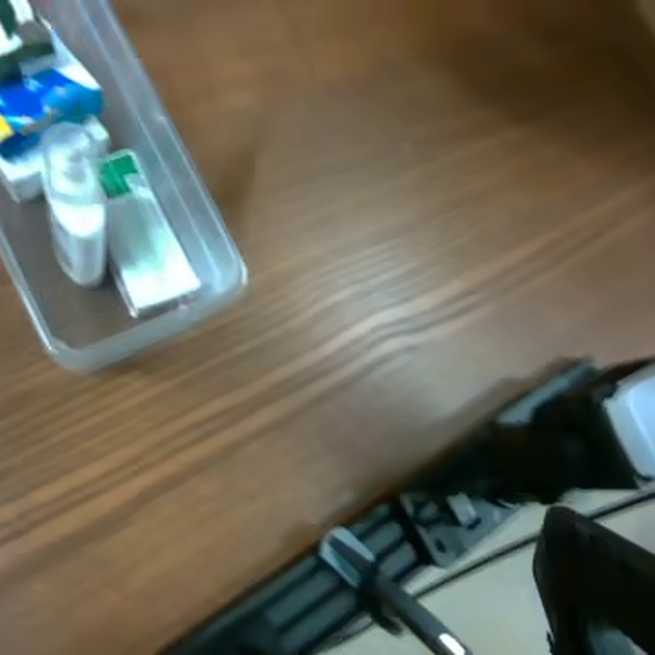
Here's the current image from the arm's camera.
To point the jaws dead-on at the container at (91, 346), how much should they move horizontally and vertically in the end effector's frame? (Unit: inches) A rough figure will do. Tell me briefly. Shift 5 inches to the left and 5 inches down.
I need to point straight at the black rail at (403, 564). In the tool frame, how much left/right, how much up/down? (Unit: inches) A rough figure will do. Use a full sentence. It's 4 inches to the right and 11 inches down in the gripper's frame.
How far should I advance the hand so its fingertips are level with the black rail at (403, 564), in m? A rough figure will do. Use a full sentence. The forward distance from the fingertips along the approach axis to the black rail at (403, 564) is 0.24 metres.
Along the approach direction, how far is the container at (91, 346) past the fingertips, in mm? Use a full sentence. Ignoring sideways offset, the container at (91, 346) is ahead of the fingertips along the approach axis by 312 millimetres.
